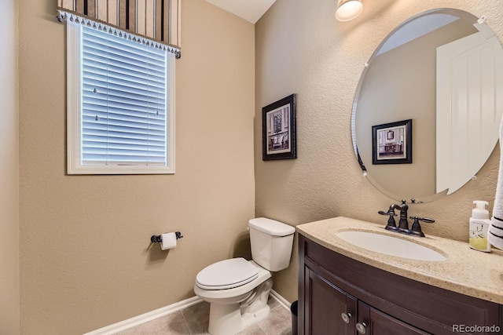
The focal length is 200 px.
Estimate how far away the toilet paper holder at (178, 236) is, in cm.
163.7
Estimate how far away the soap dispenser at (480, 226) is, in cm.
74.9
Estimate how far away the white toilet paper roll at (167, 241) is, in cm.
162.2
